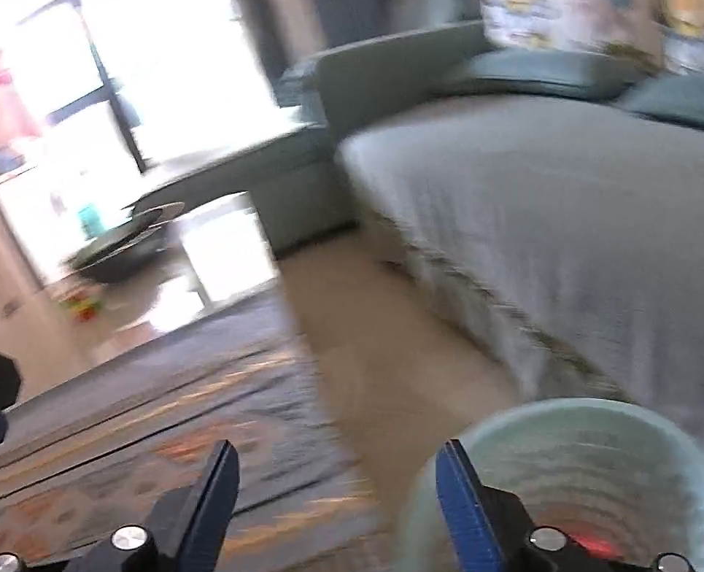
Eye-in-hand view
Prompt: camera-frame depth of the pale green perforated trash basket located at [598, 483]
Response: 37.0 cm, roughly.

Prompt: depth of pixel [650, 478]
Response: 31.8 cm, roughly.

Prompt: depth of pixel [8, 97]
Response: 275.7 cm, roughly.

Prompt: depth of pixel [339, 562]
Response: 23.5 cm, roughly.

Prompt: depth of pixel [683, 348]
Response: 36.0 cm, roughly.

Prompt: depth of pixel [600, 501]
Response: 37.6 cm, roughly.

